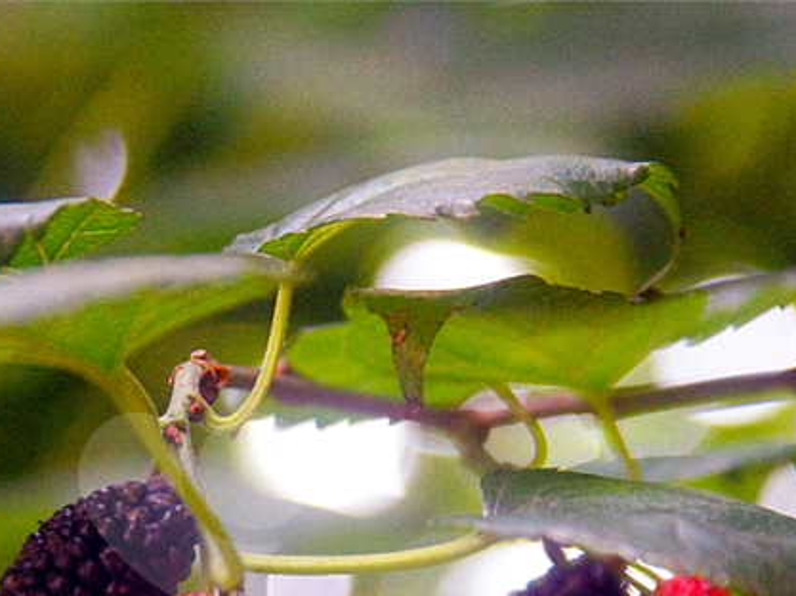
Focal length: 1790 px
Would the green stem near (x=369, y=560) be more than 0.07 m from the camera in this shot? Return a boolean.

true

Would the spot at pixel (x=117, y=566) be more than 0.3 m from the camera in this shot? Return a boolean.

false

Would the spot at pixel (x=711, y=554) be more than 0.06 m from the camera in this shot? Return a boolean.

true

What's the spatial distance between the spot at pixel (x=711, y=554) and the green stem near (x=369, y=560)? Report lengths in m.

About 0.028 m, straight-line.

